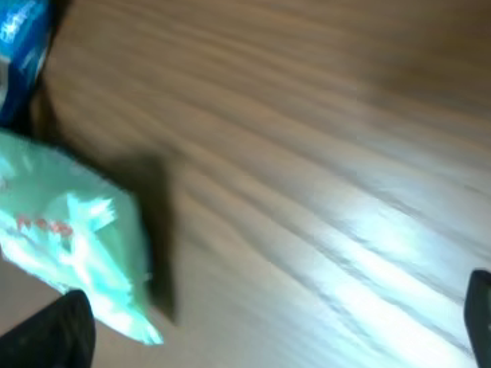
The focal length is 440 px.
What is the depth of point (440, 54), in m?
0.122
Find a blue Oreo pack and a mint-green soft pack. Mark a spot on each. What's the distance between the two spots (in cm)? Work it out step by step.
Blue Oreo pack: at (4, 31), depth ≈ 19.8 cm
Mint-green soft pack: at (61, 215), depth ≈ 19.2 cm
Gap in the image plane ≈ 8.8 cm
Depth gap = 19.8 - 19.2 = 0.6 cm
Distance = √(gap in the image plane² + depth gap²) = √(8.8² + 0.6²) = 8.8 cm
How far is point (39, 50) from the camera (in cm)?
21.8
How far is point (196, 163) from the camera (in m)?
0.184
